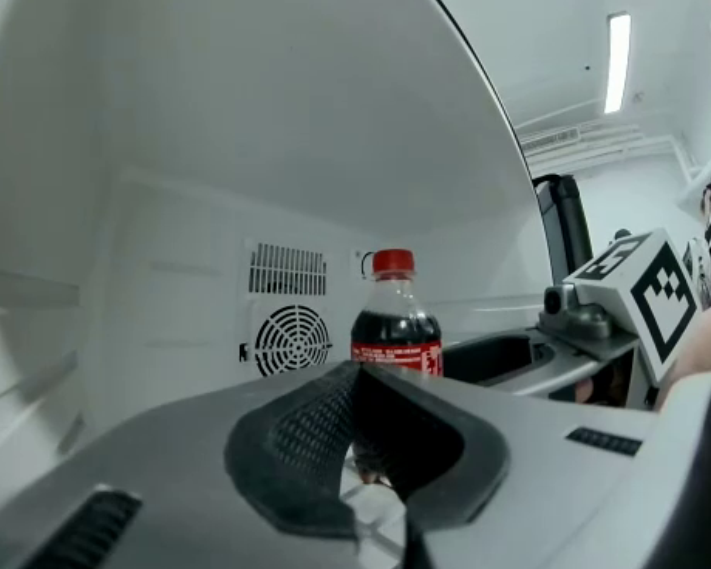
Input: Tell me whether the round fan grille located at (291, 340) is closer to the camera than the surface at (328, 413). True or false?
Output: false
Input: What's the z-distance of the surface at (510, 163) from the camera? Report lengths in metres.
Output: 0.144 m
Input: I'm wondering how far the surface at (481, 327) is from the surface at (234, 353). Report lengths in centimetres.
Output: 26.3 cm
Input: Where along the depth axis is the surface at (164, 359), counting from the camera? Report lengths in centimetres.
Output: 14.7 cm
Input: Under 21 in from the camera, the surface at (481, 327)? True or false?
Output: true
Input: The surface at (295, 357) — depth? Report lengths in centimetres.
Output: 22.5 cm
